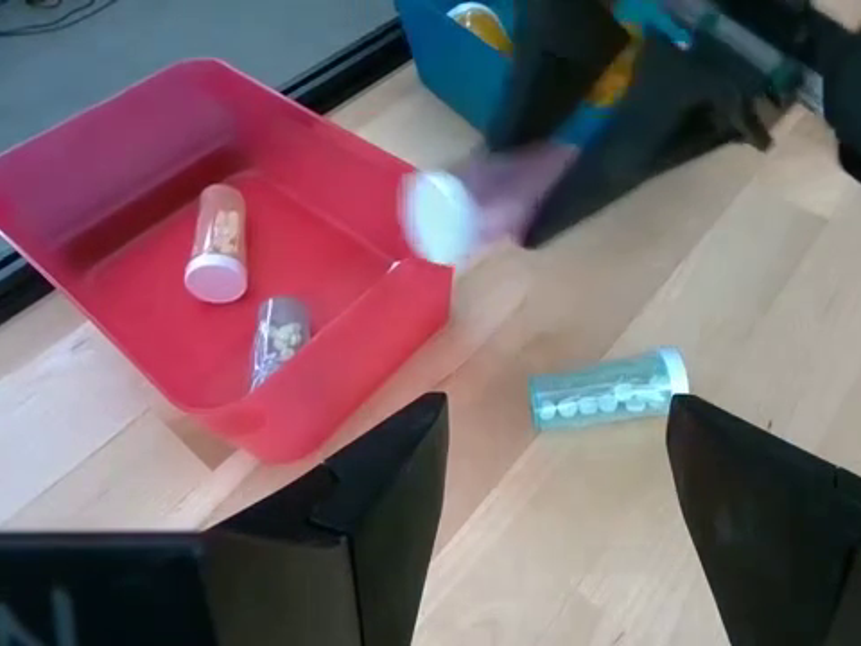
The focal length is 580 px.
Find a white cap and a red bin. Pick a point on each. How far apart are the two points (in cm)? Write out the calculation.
White cap: at (214, 271), depth ~ 27.3 cm
Red bin: at (86, 196), depth ~ 27.7 cm
Offset across the image ~ 7.4 cm
Depth offset = 27.7 - 27.3 = 0.4 cm
Straight-line distance = sqrt(offset across the image**2 + depth offset**2) = sqrt(7.4**2 + 0.4**2) = 7.4 cm
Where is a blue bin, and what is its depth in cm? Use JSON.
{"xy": [465, 69], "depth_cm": 33.2}
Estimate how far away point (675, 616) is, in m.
0.206
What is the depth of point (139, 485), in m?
0.235
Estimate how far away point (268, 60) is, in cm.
190.1
